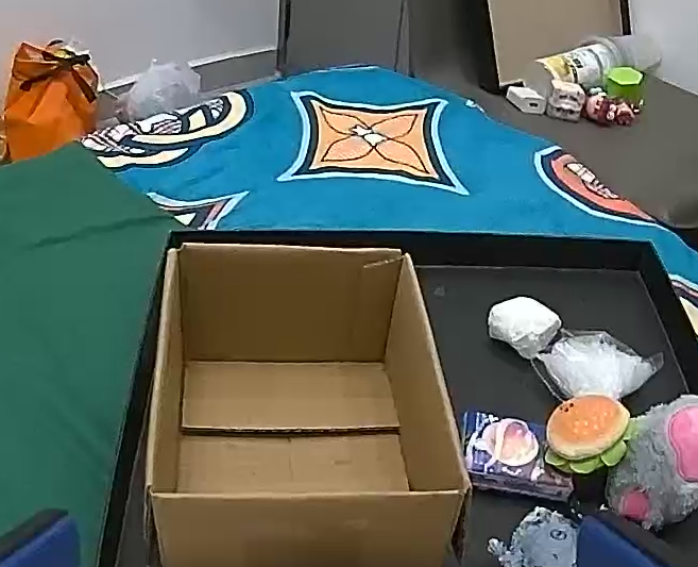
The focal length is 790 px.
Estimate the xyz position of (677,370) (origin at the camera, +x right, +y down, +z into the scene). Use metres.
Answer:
(0.247, 0.063, 0.556)

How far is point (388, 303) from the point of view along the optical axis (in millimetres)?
499

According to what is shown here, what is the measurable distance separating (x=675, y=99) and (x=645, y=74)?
0.08 m

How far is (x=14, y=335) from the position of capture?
21.69 inches

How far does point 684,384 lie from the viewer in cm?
54.4

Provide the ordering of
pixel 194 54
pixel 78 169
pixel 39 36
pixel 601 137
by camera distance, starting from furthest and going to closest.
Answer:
pixel 194 54
pixel 39 36
pixel 601 137
pixel 78 169

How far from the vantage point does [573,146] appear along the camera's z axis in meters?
0.90

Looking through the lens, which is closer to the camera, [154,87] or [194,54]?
[154,87]

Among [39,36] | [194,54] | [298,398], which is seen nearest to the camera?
[298,398]

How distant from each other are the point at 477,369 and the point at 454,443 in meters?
0.18

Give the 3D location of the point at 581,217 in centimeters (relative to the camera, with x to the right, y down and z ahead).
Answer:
(21.5, -6.2, 70.9)

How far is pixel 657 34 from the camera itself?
1127 millimetres

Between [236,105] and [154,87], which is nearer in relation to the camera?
[236,105]

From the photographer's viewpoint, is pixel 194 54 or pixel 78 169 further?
pixel 194 54

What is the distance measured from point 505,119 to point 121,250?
0.52 meters

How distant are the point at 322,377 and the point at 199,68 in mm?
1479

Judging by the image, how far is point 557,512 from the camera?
447mm

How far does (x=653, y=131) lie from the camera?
3.164 feet

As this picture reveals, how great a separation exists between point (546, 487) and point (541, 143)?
1.557 feet

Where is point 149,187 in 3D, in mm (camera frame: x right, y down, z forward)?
(-185, -90, 714)

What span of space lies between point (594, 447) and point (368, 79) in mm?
597

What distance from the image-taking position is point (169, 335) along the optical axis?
425mm

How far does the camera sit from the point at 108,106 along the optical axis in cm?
158.3
